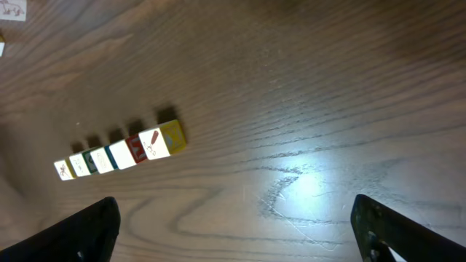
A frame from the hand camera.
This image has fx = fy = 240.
After flipping this image so top swaps with bottom, is the small whitish printed cube at x=65, y=171 on the right or left? -> Left
Hooking the small whitish printed cube at x=65, y=171 and towing it leftward across the picture would take it which way, away from the centre or toward the centre? -> Away from the centre
In normalised coordinates running from -1 at the right edge to +1 at the left edge, is the whitish block at x=120, y=151's horizontal coordinate positive or negative? -> Positive
